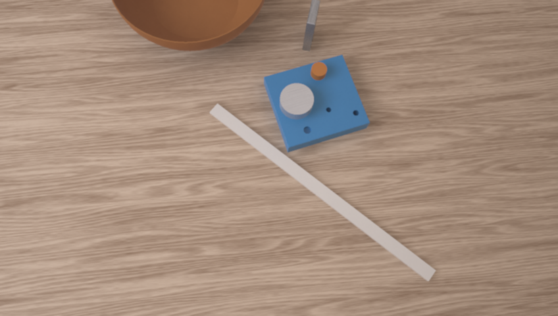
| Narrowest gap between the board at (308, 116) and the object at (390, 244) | 0.005 meters |
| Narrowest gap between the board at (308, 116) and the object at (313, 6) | 0.022 meters |
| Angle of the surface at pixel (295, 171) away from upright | 90 deg |
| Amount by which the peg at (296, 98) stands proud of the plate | 0.013 meters |
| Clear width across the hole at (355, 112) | 0.006 meters |
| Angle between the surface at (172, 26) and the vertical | 90 deg |
